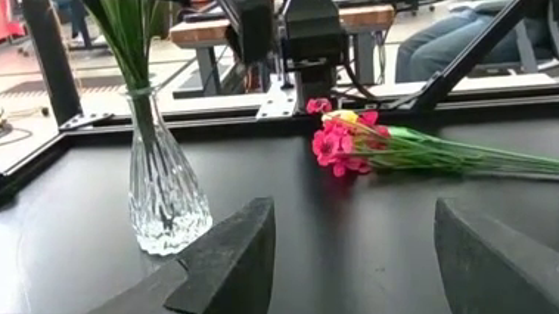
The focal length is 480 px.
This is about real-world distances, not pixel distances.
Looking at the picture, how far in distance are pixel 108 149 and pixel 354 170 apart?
35.8cm

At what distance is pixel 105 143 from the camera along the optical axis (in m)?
0.700

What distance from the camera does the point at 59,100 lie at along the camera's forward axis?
2.540 m

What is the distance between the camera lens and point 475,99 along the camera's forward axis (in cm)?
65.0

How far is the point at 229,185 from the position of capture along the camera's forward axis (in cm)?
53.6

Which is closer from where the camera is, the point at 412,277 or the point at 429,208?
the point at 412,277

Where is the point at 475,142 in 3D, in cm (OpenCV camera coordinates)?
(23.1, -1.7, 54.5)

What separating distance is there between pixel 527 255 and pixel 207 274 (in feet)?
0.163

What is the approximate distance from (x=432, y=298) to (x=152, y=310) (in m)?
0.311

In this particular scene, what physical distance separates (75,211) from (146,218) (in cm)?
15.3

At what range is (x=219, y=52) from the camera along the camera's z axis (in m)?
1.790

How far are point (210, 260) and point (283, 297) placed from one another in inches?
11.76

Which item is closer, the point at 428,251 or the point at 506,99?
the point at 428,251

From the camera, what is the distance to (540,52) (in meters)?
1.955

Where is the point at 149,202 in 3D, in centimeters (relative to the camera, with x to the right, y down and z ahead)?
(-10.7, 3.8, 40.9)

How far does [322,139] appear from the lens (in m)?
0.500

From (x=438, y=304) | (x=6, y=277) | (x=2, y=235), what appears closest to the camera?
(x=438, y=304)

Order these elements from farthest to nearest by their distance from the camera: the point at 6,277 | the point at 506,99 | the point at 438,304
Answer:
the point at 506,99 → the point at 6,277 → the point at 438,304

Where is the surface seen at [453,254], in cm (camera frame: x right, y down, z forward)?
(3.4, 1.9, 9.2)

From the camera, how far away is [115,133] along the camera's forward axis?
704 mm

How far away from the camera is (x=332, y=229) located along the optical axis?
430mm

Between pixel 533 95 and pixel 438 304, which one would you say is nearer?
pixel 438 304

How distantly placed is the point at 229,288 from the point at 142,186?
0.355 metres
